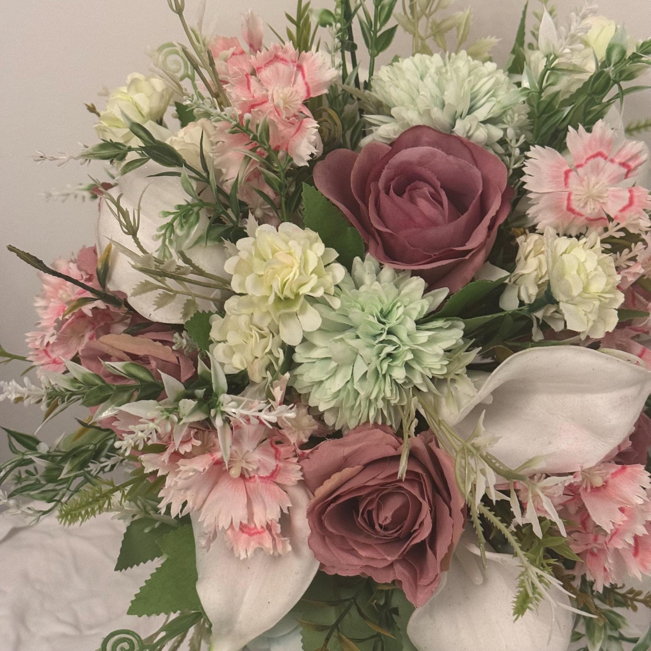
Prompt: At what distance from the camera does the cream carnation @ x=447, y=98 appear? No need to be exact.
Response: It's 0.36 m away.

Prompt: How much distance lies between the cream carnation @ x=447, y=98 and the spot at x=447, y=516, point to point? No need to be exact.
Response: Roughly 0.16 m in a straight line.

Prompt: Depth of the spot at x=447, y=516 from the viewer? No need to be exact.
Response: About 0.34 m.

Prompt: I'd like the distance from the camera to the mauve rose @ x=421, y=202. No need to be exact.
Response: The camera is 0.34 m from the mauve rose @ x=421, y=202.

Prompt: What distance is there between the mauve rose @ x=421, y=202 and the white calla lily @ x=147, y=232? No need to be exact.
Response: They're about 0.11 m apart.

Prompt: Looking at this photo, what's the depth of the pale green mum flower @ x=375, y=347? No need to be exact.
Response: 0.34 m or so.

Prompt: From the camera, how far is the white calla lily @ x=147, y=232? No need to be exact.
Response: The camera is 0.38 m from the white calla lily @ x=147, y=232.

